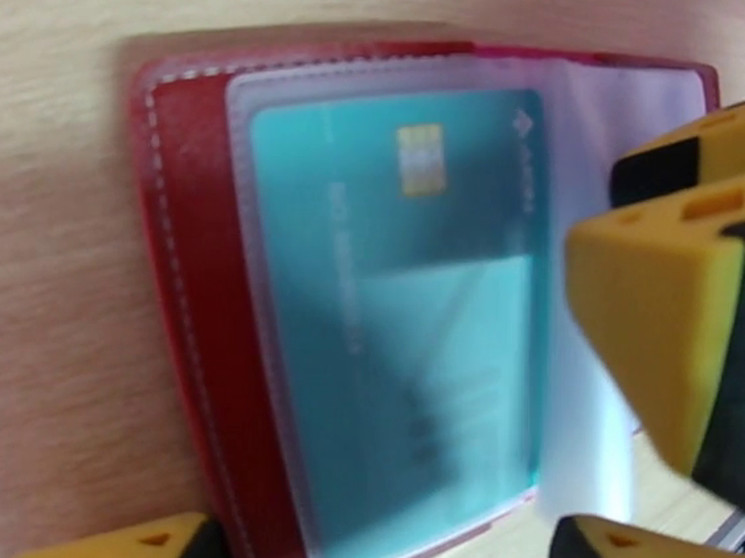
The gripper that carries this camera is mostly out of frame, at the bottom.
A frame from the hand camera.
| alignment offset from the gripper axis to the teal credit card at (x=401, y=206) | 0.002 m right; 0.052 m up |
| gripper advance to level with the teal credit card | 0.026 m |
